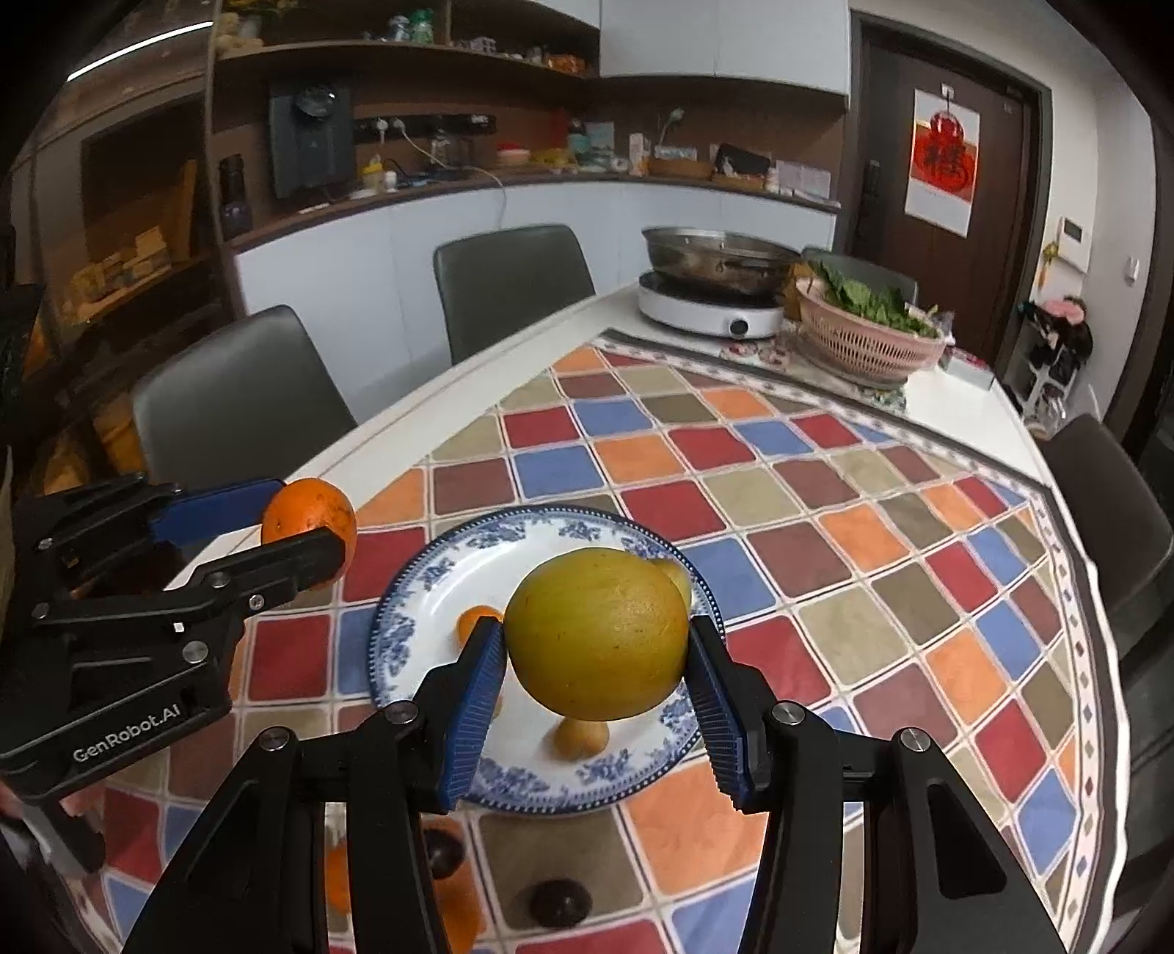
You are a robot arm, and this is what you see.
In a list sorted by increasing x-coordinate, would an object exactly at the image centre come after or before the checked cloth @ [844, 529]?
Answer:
before
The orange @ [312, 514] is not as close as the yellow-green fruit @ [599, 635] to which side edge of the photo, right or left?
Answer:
right
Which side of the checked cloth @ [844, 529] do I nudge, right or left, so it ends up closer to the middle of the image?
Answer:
right
